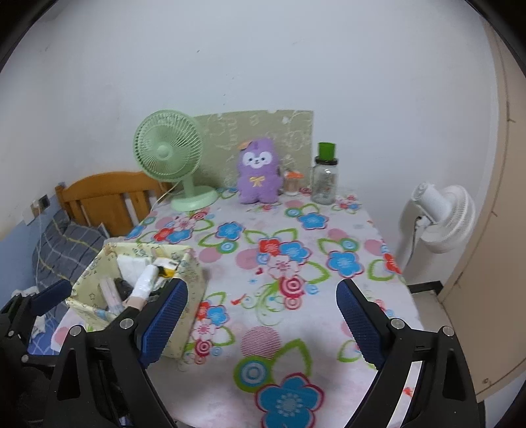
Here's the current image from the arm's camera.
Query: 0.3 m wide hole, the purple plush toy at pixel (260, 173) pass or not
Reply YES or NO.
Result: YES
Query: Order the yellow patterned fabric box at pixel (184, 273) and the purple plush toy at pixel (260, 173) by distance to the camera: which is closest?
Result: yellow patterned fabric box
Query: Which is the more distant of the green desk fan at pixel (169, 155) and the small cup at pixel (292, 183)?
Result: small cup
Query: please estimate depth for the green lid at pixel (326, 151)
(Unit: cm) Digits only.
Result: 53.0
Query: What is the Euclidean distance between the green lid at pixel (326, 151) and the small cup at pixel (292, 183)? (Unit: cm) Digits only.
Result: 16.2
